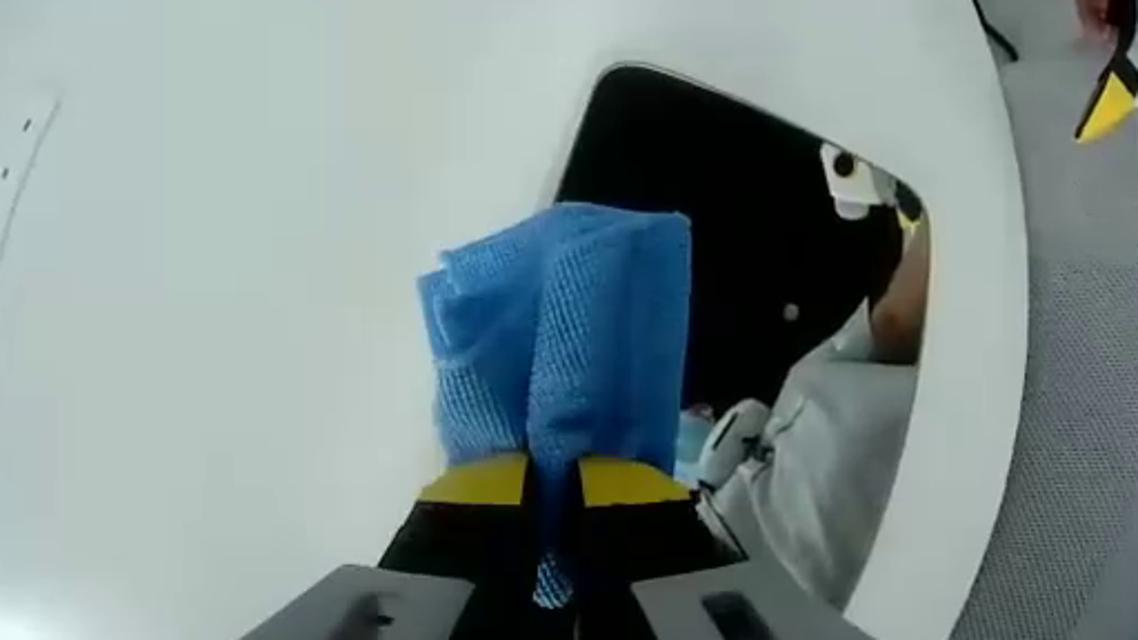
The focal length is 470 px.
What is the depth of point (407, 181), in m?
0.156
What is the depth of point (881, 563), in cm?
13.2
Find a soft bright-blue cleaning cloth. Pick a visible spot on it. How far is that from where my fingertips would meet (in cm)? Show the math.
Where the fingertips would meet: at (531, 444), depth ≈ 12.4 cm
Soft bright-blue cleaning cloth: at (556, 316), depth ≈ 11.5 cm
Ahead = object depth - fingertip depth = 11.5 - 12.4 = -0.9 cm
Right of the fingertips ≈ 0.7 cm
Down from the fingertips ≈ -3.7 cm
Total distance = √(ahead² + right² + down²) = √((-0.9)² + 0.7² + (-3.7)²) = 3.9 cm
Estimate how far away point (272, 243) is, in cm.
14.8
